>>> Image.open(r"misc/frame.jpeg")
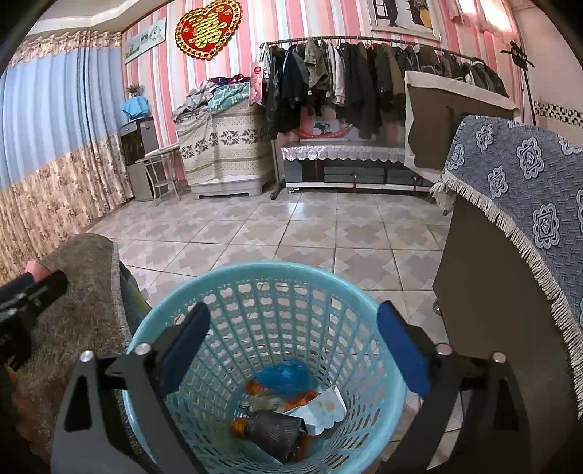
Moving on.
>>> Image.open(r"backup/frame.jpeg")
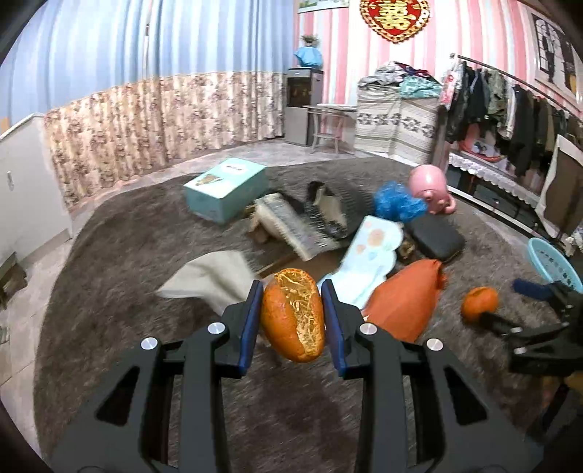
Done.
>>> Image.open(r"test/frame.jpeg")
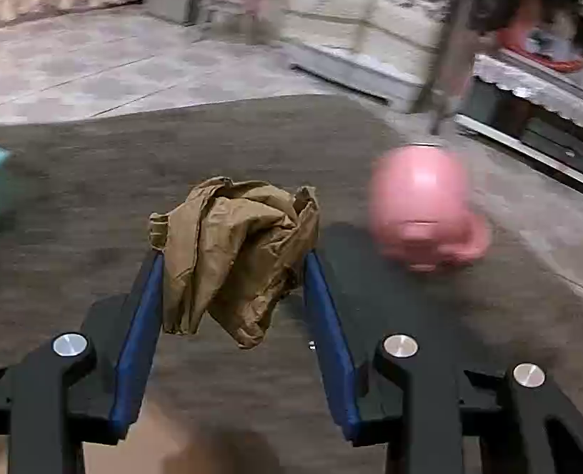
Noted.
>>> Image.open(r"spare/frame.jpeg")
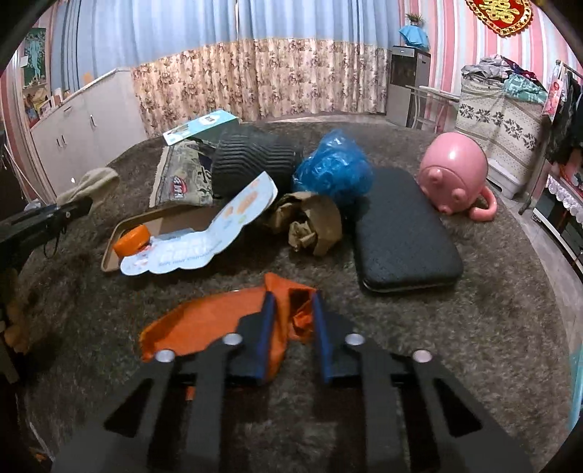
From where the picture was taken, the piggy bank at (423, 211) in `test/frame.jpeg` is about 28.2 cm away.
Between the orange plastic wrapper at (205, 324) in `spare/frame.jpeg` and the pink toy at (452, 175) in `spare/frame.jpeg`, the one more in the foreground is the orange plastic wrapper.
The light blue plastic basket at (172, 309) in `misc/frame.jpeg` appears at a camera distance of 21.7 cm.
